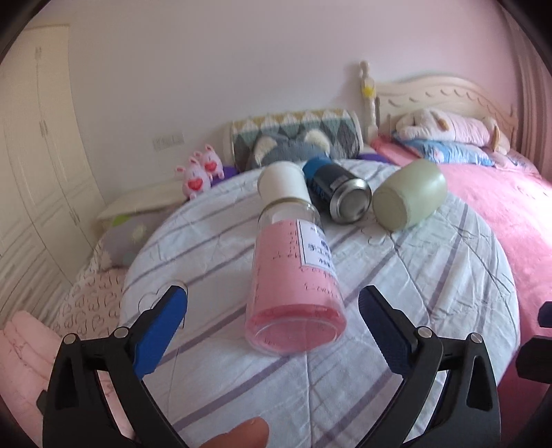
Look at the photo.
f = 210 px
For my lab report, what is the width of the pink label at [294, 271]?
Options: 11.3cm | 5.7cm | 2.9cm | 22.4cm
5.7cm

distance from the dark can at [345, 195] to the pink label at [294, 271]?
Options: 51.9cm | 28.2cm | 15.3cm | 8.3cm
15.3cm

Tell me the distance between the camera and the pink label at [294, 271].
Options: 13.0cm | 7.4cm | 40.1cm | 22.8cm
13.0cm

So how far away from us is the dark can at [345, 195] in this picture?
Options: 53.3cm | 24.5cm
24.5cm

